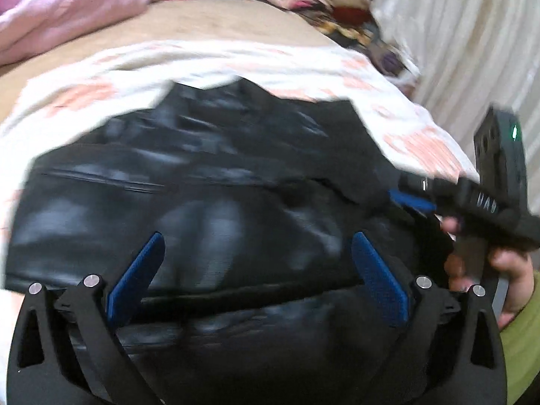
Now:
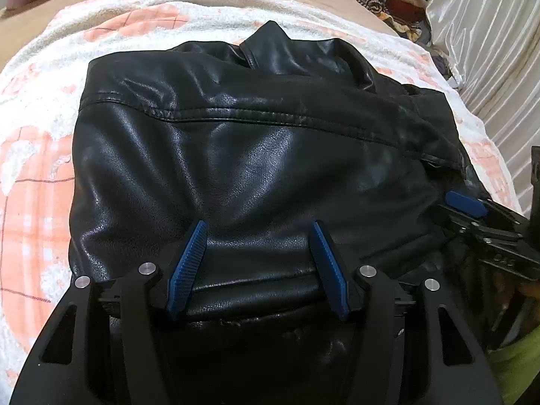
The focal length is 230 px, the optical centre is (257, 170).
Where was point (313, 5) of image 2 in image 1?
[242, 38]
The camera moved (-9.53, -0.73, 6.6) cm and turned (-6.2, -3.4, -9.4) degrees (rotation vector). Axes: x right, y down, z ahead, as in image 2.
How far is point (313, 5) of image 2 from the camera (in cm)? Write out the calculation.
In image 1: (242, 38)
Lens distortion: too large to triangulate
Depth ≈ 50.8 cm
